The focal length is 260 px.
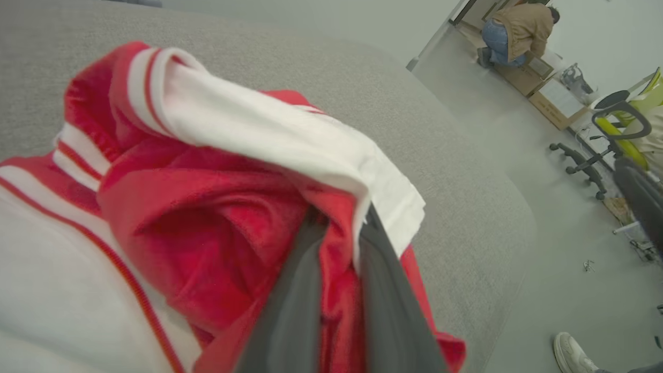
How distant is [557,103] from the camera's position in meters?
2.687

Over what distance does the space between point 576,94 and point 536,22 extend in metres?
0.987

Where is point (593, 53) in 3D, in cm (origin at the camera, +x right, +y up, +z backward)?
(274.6, 139.6, -255.8)

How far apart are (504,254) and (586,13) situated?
3740 millimetres

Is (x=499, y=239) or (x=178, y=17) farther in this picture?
(x=499, y=239)

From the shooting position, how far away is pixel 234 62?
24.1cm

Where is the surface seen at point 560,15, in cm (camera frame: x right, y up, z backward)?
(245.2, 182.8, -261.0)

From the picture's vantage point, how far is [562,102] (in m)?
2.654

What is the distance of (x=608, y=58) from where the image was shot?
2.501 meters

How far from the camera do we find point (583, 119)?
8.526 feet

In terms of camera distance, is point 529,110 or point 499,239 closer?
point 499,239

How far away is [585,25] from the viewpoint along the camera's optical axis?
2522 millimetres

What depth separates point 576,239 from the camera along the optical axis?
1558mm

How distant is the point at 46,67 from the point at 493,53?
3.329 metres

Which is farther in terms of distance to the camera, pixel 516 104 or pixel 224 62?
pixel 516 104

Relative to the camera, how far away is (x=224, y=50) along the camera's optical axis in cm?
24.2

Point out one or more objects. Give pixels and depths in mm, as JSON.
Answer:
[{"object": "grey floor", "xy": [526, 153], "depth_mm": 1922}, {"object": "yellow-green office chair", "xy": [621, 134], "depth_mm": 1789}]

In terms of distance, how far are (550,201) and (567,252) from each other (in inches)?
15.32
